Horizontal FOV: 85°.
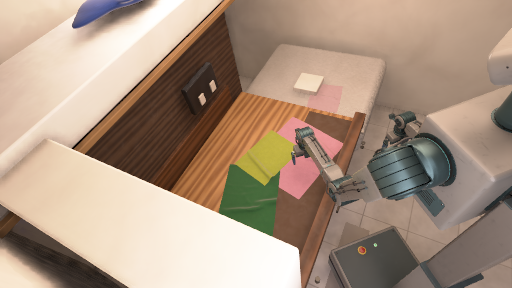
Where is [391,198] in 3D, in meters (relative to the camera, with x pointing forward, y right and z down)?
(0.632, 0.306, 0.123)

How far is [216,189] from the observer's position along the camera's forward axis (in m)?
1.546

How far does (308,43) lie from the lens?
2521 millimetres

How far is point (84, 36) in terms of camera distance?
1.189m

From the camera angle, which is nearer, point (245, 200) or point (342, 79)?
point (245, 200)

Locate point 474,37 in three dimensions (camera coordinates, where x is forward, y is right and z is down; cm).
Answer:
(190.1, 148.1, -72.2)

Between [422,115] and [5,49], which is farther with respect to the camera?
[422,115]

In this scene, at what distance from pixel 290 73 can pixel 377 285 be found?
5.136 ft

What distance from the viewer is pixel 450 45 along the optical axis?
2.006 metres

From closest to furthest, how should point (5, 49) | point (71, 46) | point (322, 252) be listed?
point (71, 46) < point (5, 49) < point (322, 252)

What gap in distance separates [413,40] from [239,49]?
63.64 inches

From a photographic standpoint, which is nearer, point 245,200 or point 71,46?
point 71,46

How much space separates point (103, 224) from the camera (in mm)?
682

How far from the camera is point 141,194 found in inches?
28.35

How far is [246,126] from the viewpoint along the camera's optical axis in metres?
1.799

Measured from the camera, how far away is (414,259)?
5.282 feet

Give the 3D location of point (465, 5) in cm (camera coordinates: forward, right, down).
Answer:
(178.8, 133.6, -88.3)

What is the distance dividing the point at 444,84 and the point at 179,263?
2.457 m

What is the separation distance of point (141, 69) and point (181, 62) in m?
0.299

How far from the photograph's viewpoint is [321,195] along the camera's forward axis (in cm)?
143.4

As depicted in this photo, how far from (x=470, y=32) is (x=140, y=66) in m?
2.101

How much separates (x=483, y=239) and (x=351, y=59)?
1800 mm

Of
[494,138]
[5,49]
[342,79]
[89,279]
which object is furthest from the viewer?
[342,79]
